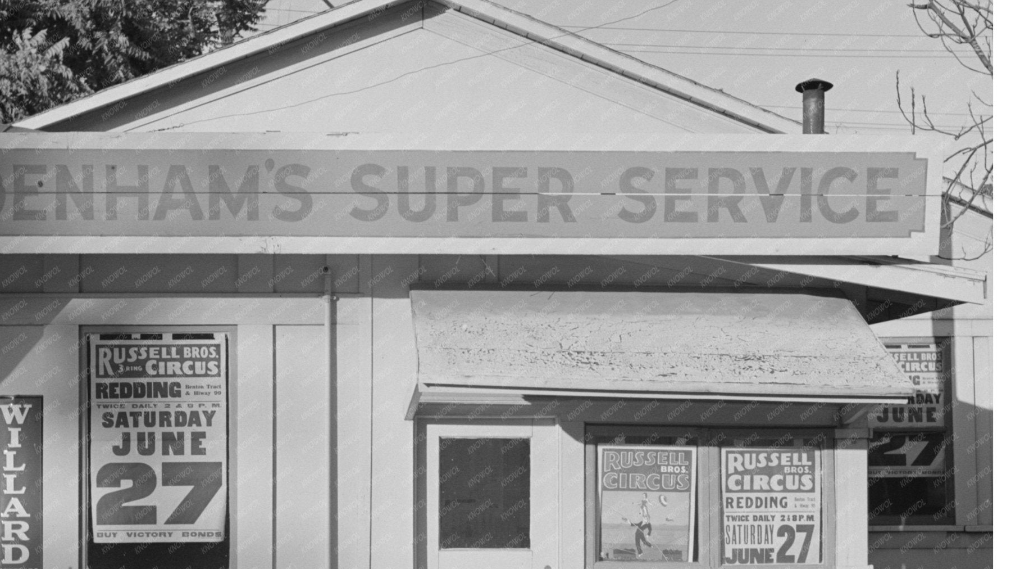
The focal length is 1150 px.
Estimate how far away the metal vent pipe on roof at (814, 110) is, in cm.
731.6
